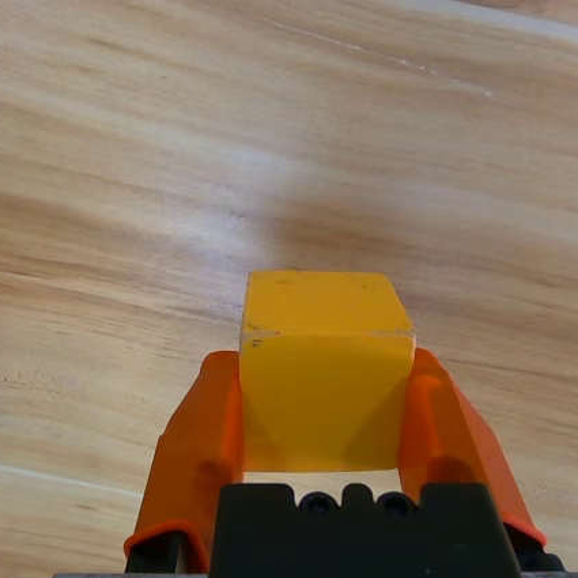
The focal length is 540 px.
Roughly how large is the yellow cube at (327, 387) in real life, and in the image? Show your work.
Real span ≈ 5.3 cm
Edge pixels: (327, 272), (327, 469)
Apparent span = 469 − 272 = 197 px
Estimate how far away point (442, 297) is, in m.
0.203
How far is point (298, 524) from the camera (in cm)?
7.6
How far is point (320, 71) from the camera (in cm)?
17.3
